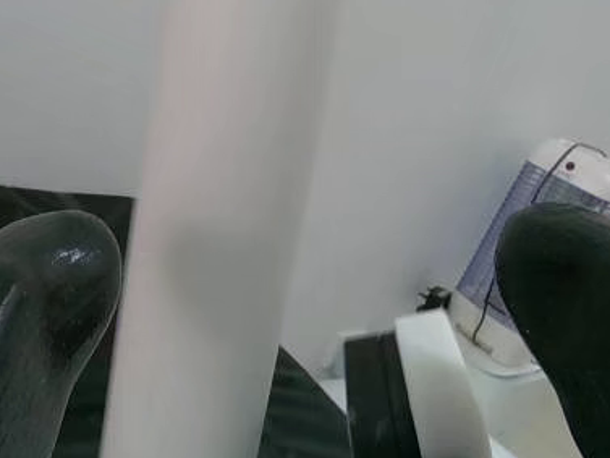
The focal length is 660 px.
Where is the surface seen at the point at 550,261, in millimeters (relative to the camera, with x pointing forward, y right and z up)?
(92, 33, -4)

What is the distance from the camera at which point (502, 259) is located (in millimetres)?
103

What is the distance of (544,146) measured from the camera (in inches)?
41.05

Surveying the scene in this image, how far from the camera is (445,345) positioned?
0.550ft

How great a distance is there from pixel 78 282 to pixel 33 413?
0.020 m

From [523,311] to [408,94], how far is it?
781 mm

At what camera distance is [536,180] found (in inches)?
41.26

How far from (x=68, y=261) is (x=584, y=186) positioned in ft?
3.250

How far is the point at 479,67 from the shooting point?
905 millimetres

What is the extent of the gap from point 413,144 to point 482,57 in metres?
0.152

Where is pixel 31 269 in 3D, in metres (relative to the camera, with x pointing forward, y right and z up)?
(0.076, -0.032, -0.005)

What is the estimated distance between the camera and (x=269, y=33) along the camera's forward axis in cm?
13.2

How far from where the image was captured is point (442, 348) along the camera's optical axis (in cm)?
16.6

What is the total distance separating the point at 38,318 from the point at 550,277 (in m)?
0.066

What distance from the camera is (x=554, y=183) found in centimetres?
100.9

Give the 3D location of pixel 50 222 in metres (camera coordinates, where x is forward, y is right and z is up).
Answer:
(0.091, -0.036, 0.001)

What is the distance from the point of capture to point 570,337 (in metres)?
0.088
